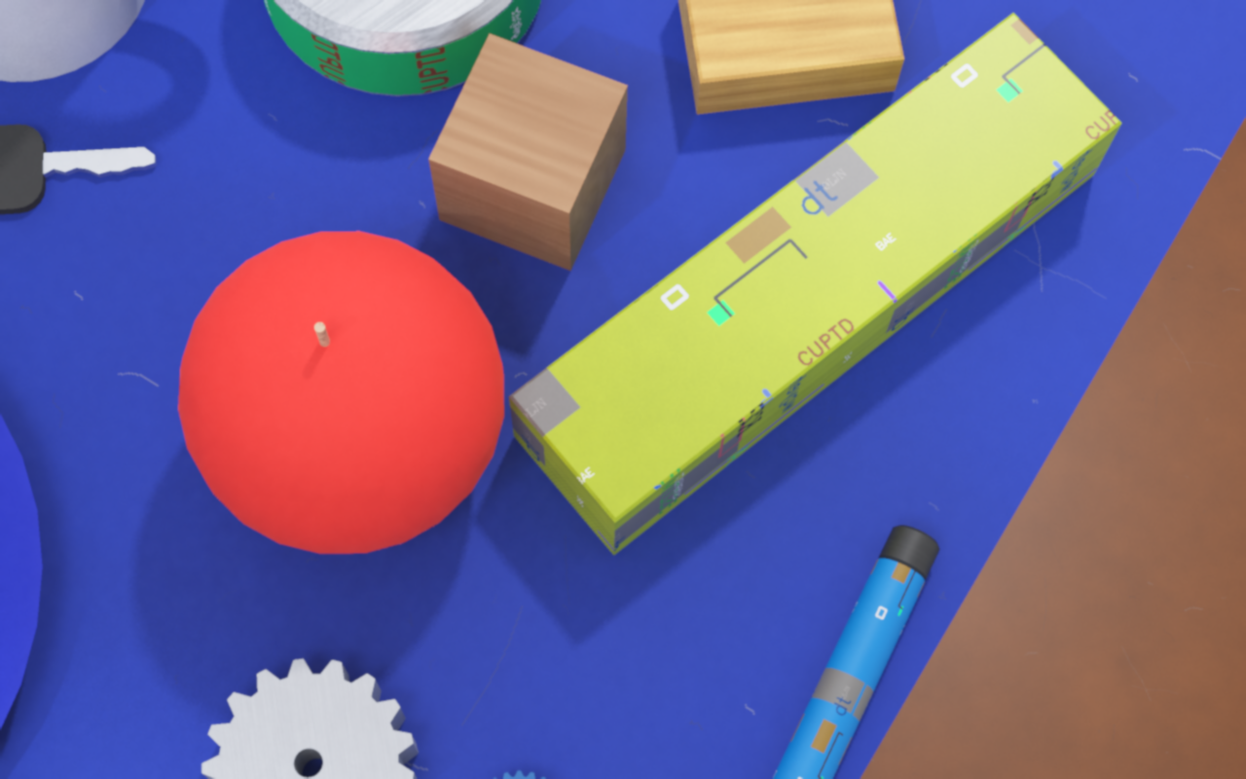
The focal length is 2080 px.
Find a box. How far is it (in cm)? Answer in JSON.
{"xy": [810, 282], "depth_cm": 55.5}
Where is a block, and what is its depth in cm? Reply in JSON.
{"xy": [530, 151], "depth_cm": 56.0}
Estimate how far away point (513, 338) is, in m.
0.587
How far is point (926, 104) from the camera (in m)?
0.572
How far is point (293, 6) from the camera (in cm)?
58.2
